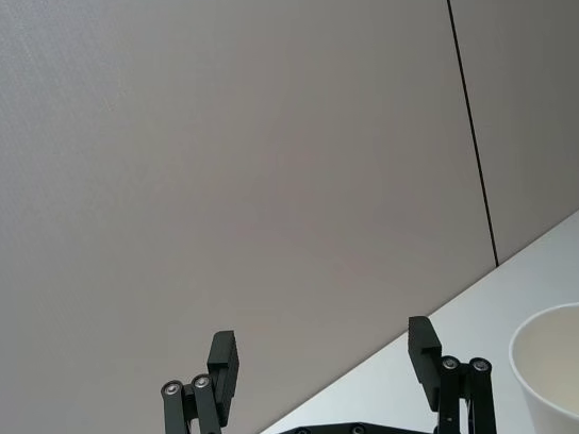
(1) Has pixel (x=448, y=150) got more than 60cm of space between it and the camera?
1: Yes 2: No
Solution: 2
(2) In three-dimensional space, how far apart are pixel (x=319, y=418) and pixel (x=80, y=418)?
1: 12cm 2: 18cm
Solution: 2
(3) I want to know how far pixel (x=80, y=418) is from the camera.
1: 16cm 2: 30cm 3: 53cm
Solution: 2
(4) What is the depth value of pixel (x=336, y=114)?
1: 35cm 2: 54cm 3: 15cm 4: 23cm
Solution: 1
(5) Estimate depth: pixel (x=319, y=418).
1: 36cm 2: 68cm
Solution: 1
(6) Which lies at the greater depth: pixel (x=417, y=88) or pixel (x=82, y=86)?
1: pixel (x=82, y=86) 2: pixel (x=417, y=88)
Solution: 2
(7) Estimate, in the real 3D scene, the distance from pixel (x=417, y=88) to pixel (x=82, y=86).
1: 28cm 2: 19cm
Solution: 1
